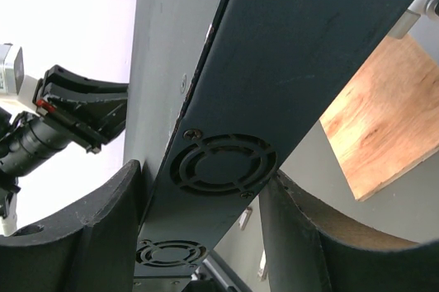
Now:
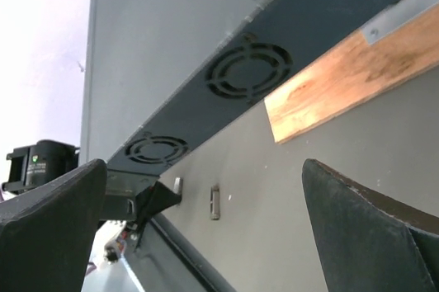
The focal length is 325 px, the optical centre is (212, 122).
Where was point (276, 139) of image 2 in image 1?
[356, 196]
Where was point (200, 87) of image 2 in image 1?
[175, 190]
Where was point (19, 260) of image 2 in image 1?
on the gripper
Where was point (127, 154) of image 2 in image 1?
[140, 261]
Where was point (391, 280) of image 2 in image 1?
on the gripper
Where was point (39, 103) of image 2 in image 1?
hidden
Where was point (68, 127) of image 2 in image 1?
hidden
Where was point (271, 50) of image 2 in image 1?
[235, 140]
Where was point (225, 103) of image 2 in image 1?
[217, 200]
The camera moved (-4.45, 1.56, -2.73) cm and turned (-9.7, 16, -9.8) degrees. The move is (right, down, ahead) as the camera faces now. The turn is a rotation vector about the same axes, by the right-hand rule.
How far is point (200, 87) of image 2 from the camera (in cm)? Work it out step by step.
In image 1: (175, 190)
Lens distortion: small
Corrected for the turn = (175, 190) rotated by (9.7, -16, 9.8) degrees = (72, 121)
Parallax in x = 72 - 200 = -128 px
Pixels from centre = 72 - 212 = -140 px
Depth = (focal length * move right - pixels from centre * move ahead) / parallax = (325 * (-4.45) - (-140) * (-2.73)) / (-128) = (-1446.25 - 382.2) / (-128) = -1828.45 / (-128) = 14.3 cm
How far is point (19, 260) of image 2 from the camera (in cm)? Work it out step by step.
In image 1: it moves with the camera, so can't triangulate
Depth by eye: about 8.0 cm
